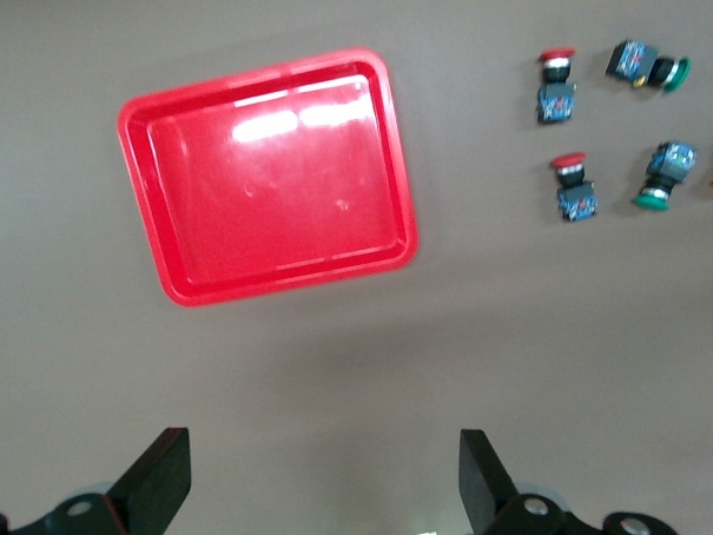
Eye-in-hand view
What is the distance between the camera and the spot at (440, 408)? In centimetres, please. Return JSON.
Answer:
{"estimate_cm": 64.0}
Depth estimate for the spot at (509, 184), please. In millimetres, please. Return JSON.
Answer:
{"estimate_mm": 575}
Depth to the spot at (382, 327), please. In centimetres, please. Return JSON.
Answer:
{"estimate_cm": 61.8}
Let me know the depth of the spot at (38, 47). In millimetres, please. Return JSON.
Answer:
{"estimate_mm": 557}
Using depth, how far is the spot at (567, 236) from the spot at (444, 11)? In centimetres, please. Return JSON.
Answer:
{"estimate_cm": 31.6}
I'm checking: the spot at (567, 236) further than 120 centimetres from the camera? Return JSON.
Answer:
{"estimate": false}
